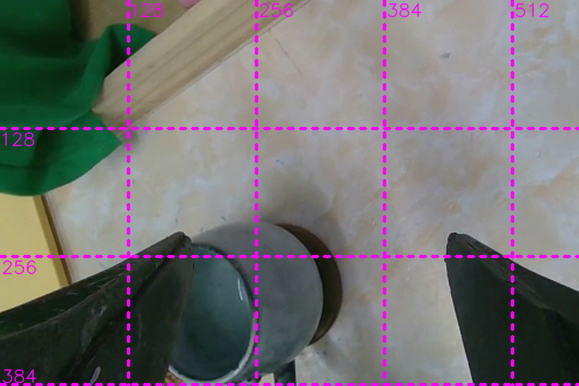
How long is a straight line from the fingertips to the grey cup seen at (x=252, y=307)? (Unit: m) 0.107 meters.
